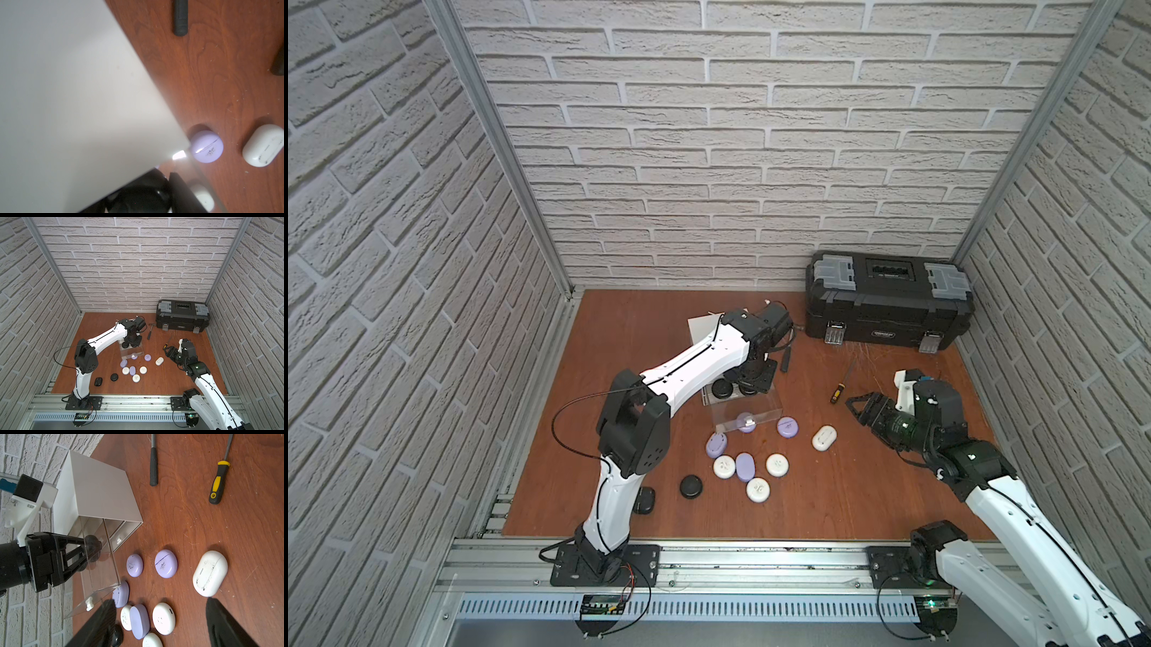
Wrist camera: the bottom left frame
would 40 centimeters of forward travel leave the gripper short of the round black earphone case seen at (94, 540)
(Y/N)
N.
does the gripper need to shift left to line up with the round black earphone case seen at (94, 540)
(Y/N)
Y.
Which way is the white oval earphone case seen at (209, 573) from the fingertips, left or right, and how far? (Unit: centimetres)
6.7 centimeters right.
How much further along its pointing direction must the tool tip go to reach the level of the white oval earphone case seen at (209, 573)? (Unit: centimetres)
9.7 centimeters.
